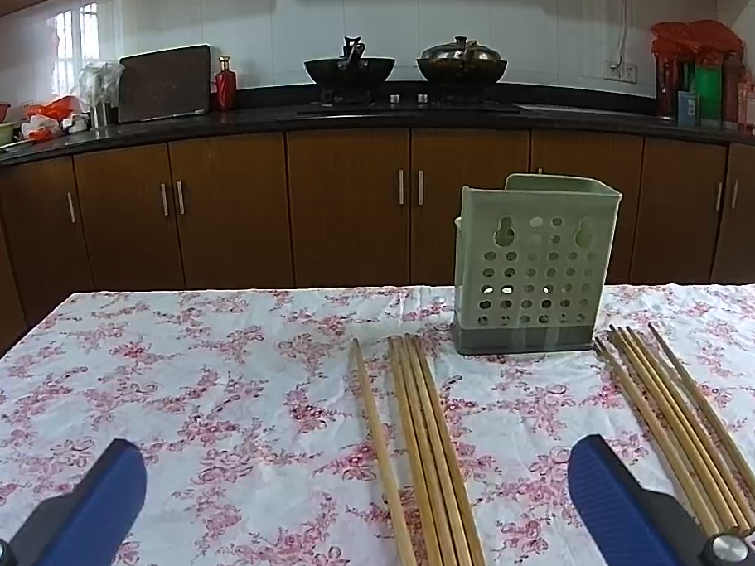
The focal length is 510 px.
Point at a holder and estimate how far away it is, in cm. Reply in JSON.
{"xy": [533, 268], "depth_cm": 40.5}
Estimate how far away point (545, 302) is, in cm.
42.2
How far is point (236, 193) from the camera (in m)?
1.581
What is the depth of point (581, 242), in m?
0.394
